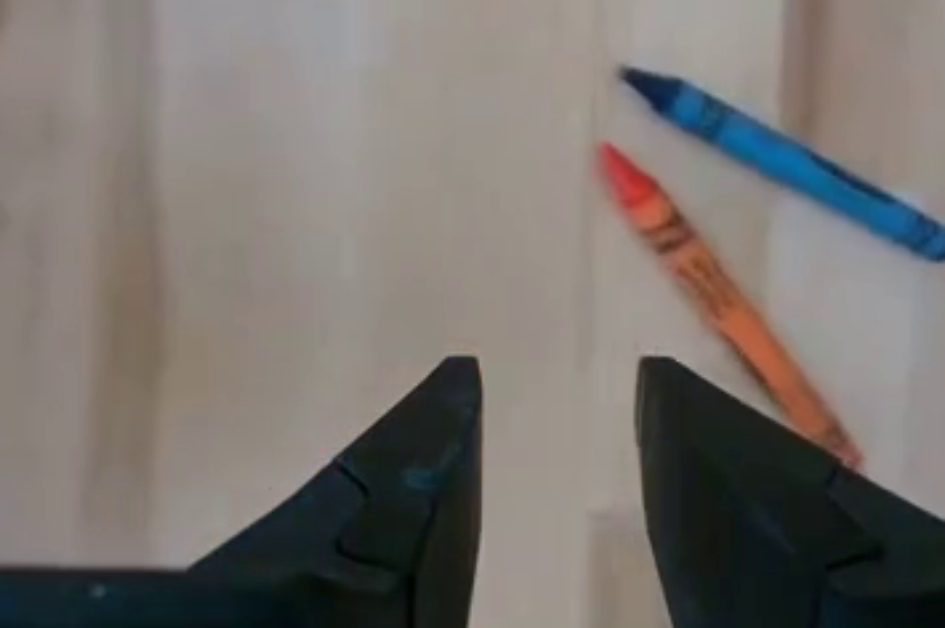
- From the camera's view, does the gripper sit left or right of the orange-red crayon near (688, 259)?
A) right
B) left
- B
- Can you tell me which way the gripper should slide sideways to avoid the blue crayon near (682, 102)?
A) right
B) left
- B
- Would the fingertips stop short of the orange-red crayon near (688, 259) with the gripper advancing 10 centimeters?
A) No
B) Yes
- A
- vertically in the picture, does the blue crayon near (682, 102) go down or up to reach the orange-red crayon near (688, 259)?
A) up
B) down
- B
